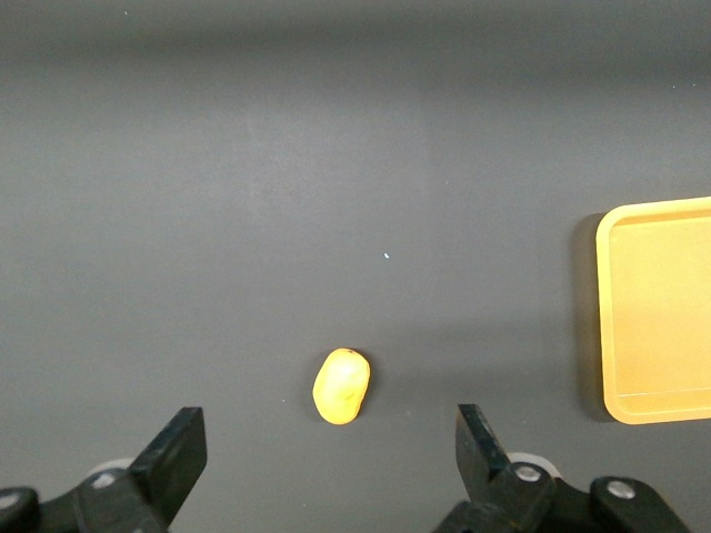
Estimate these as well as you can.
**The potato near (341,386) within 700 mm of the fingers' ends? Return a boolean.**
True

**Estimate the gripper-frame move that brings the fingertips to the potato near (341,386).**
10 mm left; 97 mm down; 317 mm forward

